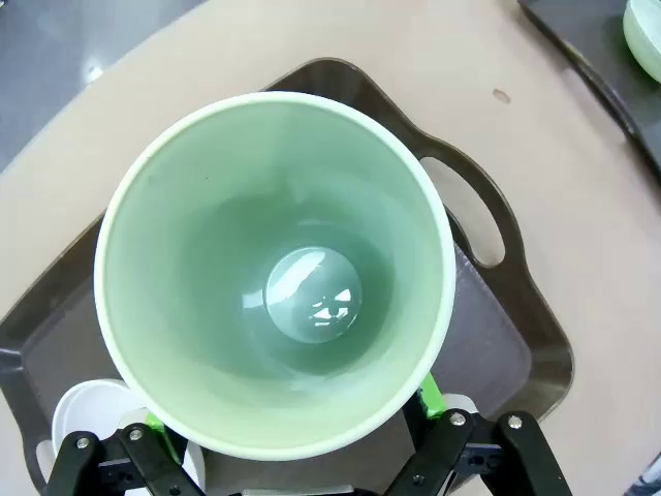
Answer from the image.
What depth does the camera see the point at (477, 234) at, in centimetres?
24.4
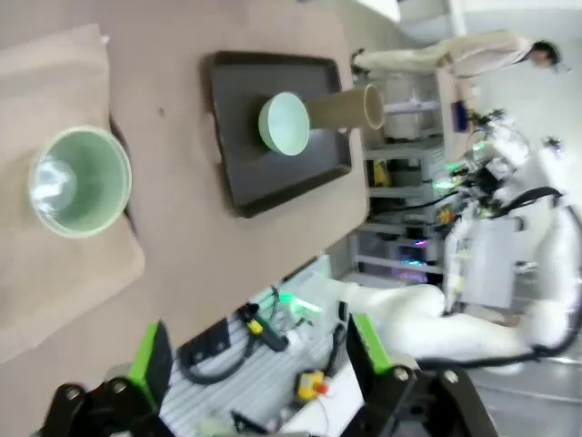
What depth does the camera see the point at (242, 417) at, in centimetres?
67.1
